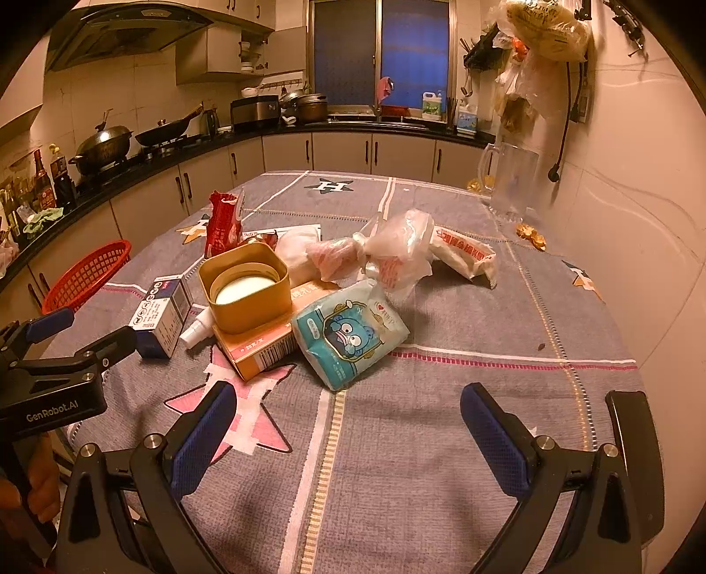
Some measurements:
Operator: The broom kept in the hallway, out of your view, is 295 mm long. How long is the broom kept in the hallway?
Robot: It is 295 mm long.
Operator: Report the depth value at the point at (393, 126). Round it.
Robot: 131 centimetres
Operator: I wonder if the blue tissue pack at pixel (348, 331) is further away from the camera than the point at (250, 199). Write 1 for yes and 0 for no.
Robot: 0
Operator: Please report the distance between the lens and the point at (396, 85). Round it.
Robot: 152 centimetres
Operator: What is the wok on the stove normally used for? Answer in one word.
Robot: Cooking
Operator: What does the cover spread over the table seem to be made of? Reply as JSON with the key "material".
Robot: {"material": "fabric"}
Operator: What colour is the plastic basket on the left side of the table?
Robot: The basket is red.
